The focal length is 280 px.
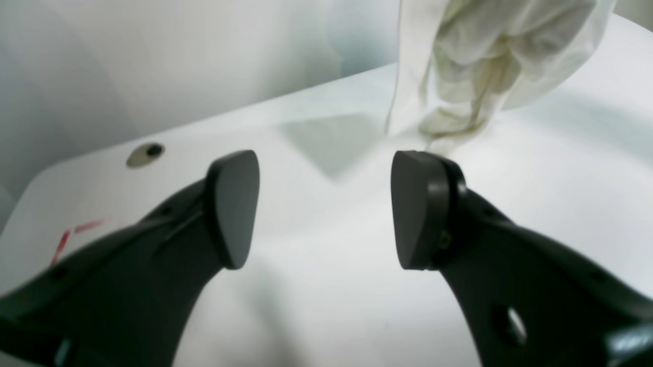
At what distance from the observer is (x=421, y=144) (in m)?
0.375

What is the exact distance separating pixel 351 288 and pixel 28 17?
26.76 inches

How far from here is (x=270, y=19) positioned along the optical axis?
53.2 centimetres

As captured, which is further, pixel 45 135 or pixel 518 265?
pixel 45 135

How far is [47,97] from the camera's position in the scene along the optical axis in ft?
1.707

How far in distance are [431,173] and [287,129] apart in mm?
414

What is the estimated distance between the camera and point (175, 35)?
51.1cm

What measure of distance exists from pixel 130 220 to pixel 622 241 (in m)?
0.545

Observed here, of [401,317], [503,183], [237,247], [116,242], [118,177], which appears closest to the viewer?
[116,242]

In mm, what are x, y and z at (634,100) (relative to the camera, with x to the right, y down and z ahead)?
(409, -117, 366)

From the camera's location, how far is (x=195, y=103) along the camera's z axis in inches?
22.93

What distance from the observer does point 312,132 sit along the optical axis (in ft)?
1.477

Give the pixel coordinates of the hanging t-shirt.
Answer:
[484,67]

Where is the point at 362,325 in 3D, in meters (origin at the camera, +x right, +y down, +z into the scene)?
(0.025, 0.114, 0.226)

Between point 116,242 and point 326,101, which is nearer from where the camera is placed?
point 116,242

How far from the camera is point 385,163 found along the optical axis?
0.361 m

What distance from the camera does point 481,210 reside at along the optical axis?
0.252ft

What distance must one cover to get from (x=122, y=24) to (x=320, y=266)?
1.833 feet
